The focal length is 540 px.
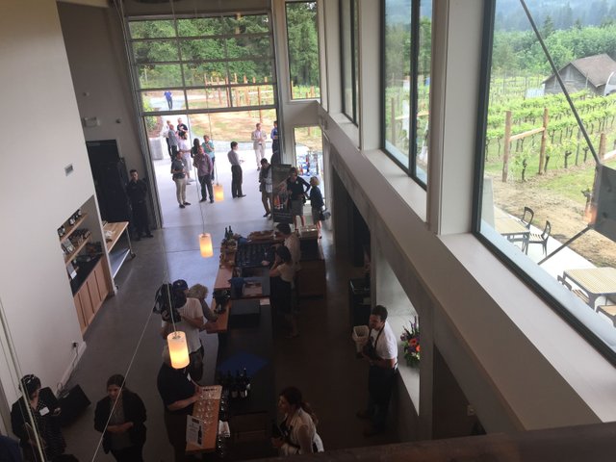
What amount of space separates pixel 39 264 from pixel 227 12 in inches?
313

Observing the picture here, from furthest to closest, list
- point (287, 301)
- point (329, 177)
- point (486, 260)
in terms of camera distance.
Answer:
point (329, 177) → point (287, 301) → point (486, 260)

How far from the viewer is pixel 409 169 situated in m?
5.56

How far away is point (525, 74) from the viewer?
3.05 m

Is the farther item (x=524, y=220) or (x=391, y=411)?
(x=391, y=411)

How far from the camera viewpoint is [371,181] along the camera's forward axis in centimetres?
630

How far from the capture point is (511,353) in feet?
8.89

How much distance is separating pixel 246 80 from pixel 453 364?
10.8m

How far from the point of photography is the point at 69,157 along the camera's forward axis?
8.30m

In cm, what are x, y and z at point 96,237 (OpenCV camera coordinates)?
(-379, 11, 960)

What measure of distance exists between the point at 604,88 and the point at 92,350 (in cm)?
774

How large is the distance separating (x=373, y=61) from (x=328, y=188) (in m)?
6.16

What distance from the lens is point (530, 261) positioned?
10.4 ft

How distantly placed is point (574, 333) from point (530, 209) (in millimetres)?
817

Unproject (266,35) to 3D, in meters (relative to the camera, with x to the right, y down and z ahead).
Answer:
(-0.99, -4.64, 12.69)

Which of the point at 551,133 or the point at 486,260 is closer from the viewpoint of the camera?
the point at 551,133

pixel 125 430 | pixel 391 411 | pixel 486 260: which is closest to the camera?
pixel 486 260

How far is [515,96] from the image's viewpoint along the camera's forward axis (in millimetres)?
3182

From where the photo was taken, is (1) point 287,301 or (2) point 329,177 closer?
(1) point 287,301

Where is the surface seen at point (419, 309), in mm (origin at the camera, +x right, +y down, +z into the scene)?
(928, 655, 4473)

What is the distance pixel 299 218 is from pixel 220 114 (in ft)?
13.1

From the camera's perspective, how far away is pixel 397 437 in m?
5.93

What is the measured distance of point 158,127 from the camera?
1452cm
